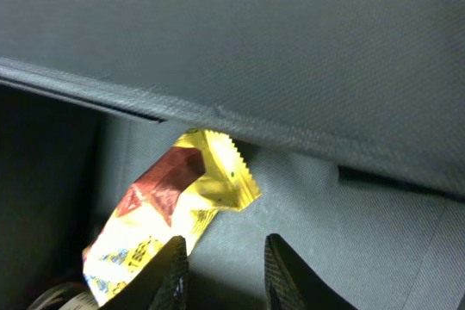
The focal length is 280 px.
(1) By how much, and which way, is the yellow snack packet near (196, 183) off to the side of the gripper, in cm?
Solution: Approximately 1.0 cm to the left.
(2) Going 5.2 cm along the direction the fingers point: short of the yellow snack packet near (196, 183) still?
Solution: No.
